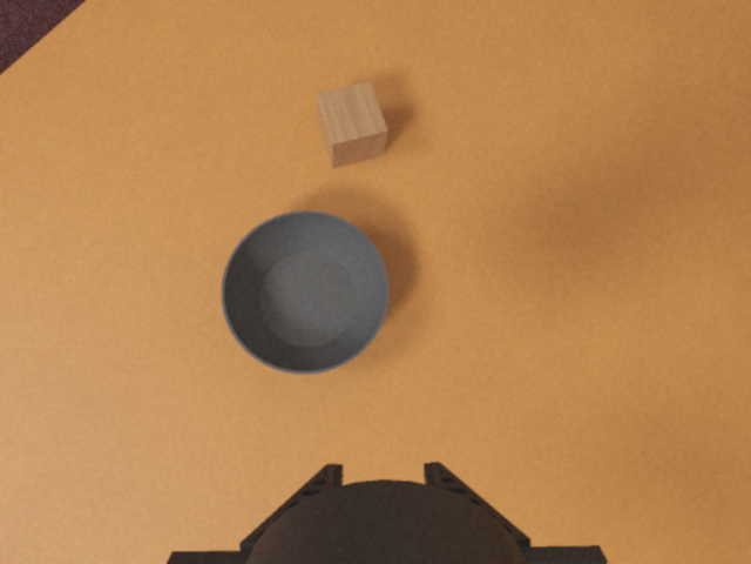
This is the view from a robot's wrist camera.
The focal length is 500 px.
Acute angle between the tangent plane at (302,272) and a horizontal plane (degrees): 0
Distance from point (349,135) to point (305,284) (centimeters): 10.0
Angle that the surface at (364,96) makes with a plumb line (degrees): 90
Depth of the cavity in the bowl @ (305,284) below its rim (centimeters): 3.0
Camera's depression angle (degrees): 77
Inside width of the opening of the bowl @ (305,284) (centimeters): 9.6
